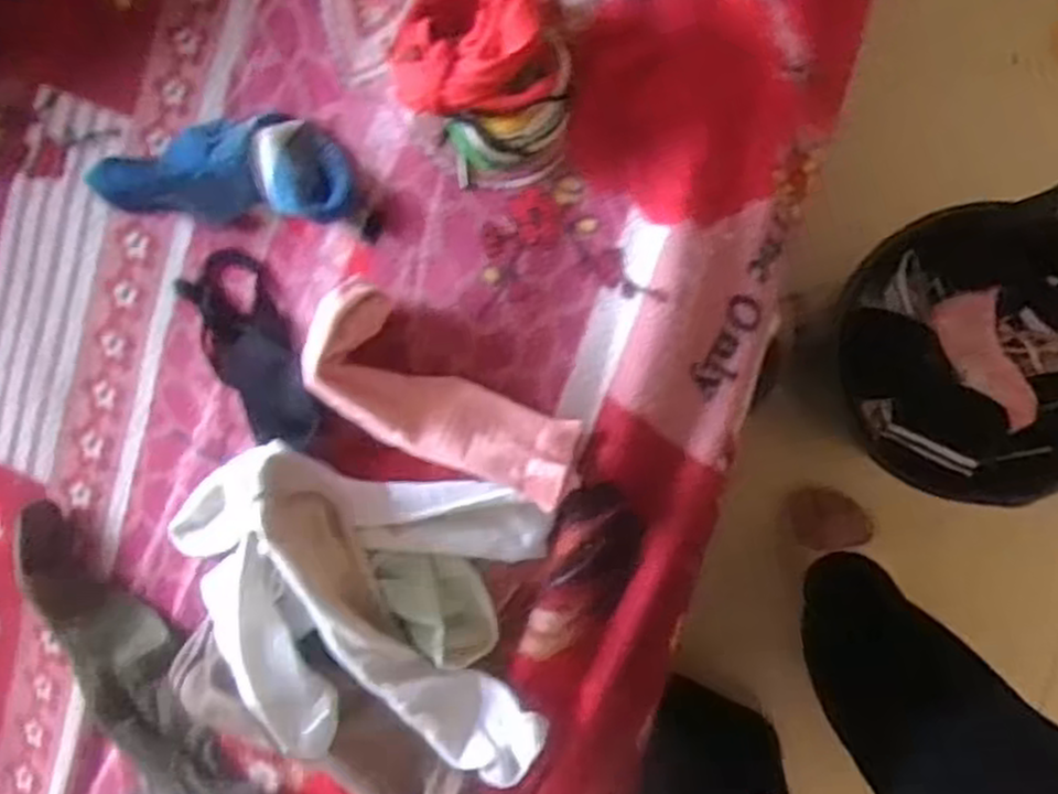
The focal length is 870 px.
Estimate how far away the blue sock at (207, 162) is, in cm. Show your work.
Edges: (84, 177), (356, 174)
Actual size: about 17.9 cm
Size in the image = sqrt((356 - 84)^2 + (177 - 174)^2) = 272 px
Distance from the camera = focal length * actual size / size in the image = 870 * 17.9 / 272 = 57.3 cm
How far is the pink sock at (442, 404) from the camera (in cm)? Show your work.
Edges: (312, 319), (569, 489)
Actual size: about 19.1 cm
Size in the image = sqrt((569 - 312)^2 + (489 - 319)^2) = 308 px
Distance from the camera = focal length * actual size / size in the image = 870 * 19.1 / 308 = 54.0 cm
